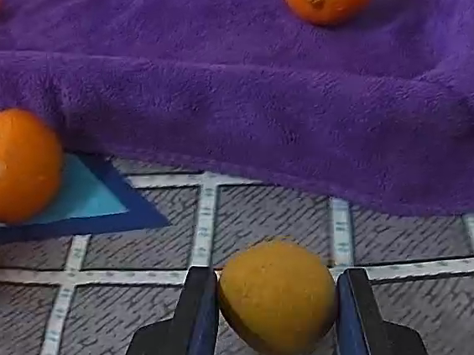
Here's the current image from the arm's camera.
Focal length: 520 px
Does the yellow fruit near x=278, y=294 stretch wider than 0.05 m? Answer yes or no.
=> no
Nearer to camera: the yellow fruit near x=278, y=294, or the larger orange near x=7, y=173?
=> the yellow fruit
